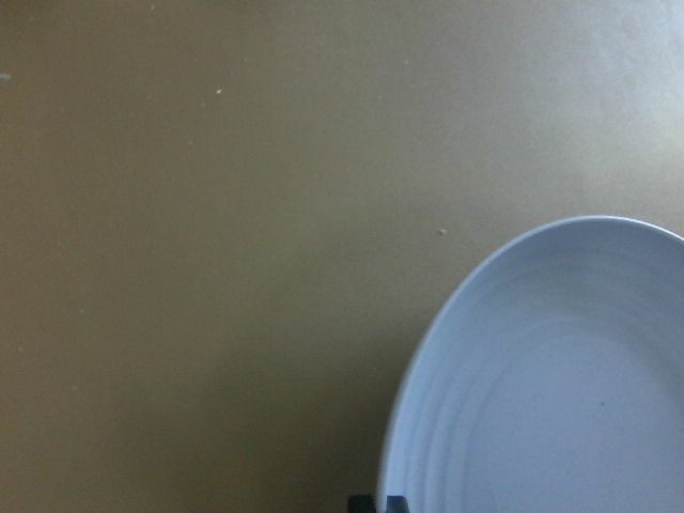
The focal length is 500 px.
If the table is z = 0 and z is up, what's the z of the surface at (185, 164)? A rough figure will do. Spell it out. Zero millimetres
